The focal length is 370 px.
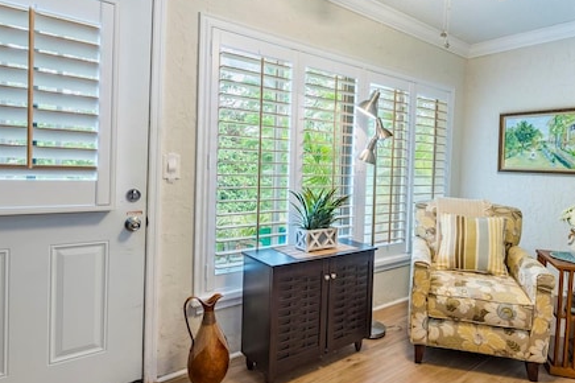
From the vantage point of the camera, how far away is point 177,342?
7.11 feet

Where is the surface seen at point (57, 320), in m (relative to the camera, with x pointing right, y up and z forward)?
(-1.05, -0.59, 1.88)

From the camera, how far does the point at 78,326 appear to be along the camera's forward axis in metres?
1.92

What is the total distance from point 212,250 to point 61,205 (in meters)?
0.78

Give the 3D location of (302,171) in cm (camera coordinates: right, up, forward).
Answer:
(12, 15, 255)

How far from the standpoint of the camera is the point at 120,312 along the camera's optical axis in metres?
2.01

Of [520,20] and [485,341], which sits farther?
[520,20]

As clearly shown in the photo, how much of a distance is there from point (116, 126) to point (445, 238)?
7.08ft

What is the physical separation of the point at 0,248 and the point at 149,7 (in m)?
1.31

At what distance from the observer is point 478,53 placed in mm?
3487

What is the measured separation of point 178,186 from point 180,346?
89cm

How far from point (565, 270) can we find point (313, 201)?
1.56 m

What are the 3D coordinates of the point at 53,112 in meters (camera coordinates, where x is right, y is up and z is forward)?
(-1.03, 0.36, 1.77)

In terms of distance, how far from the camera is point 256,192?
7.69 feet

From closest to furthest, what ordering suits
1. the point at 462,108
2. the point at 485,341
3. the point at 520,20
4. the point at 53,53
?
the point at 53,53 < the point at 485,341 < the point at 520,20 < the point at 462,108

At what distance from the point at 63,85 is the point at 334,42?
171 centimetres

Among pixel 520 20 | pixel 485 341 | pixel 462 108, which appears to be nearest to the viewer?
pixel 485 341

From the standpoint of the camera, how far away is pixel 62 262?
1871 millimetres

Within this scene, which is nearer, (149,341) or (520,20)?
(149,341)

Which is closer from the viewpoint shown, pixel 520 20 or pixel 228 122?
pixel 228 122

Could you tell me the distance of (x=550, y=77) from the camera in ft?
9.70

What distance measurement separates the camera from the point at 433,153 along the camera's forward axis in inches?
133

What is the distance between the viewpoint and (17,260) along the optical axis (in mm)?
1774
